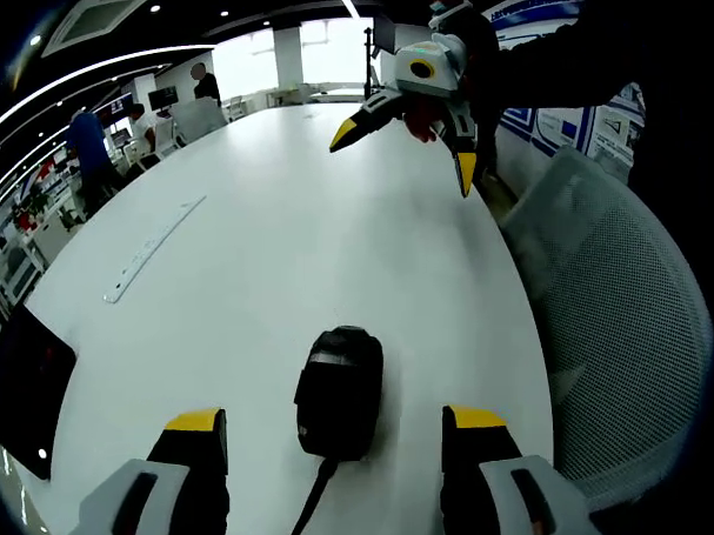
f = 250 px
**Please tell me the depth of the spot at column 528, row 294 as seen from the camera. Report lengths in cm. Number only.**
29.6

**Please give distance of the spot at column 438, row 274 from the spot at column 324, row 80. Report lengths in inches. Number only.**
220.5

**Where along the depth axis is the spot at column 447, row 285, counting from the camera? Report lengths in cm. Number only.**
27.8

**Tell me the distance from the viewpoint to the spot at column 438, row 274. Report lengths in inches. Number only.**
11.4

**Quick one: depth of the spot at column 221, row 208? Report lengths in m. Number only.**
0.414

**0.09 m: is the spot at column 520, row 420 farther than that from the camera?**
Yes.

